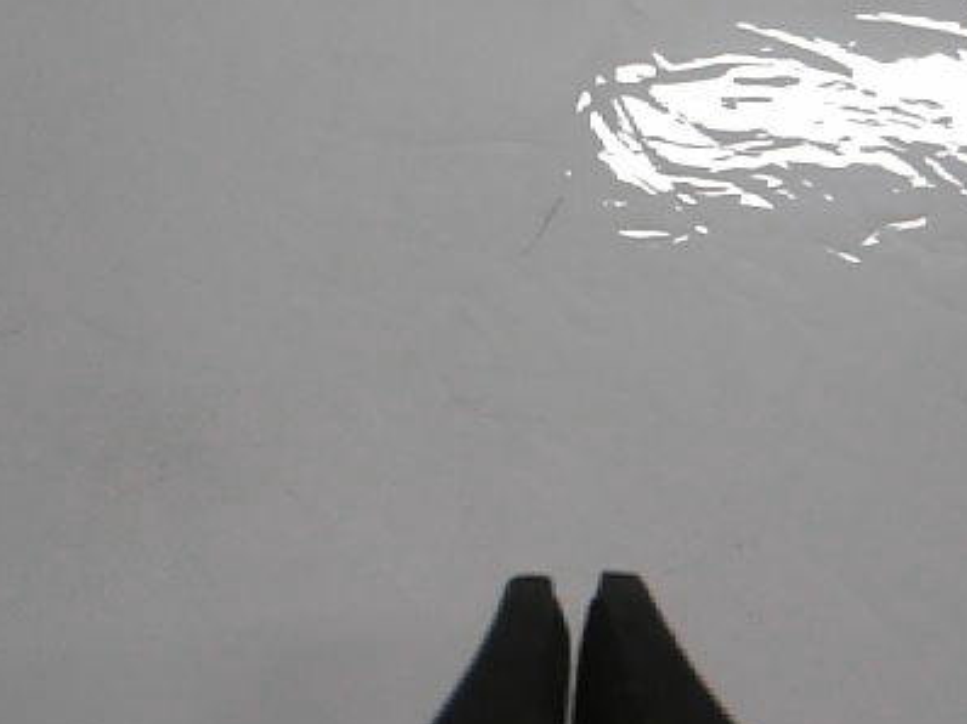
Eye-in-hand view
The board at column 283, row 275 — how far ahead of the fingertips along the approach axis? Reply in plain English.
17.2cm or so.

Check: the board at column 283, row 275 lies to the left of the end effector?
Yes

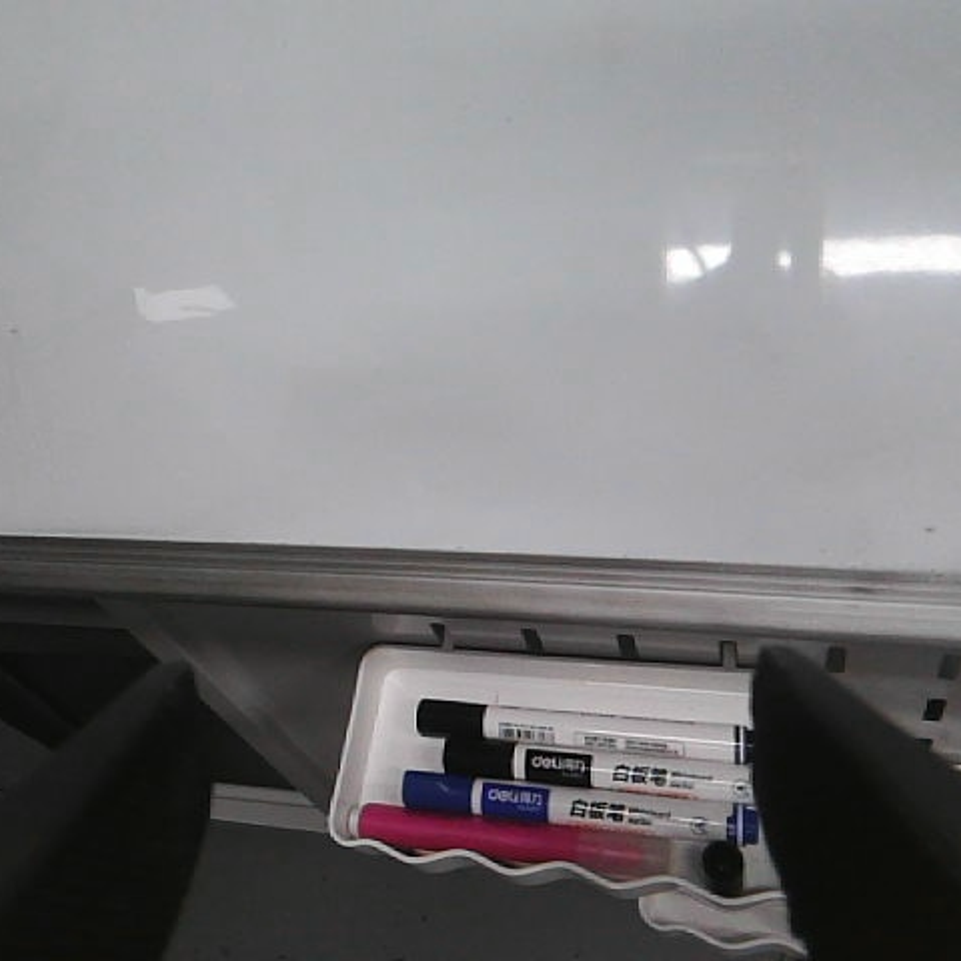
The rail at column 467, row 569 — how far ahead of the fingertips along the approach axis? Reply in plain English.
16.2cm or so.

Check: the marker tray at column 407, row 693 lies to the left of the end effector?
Yes

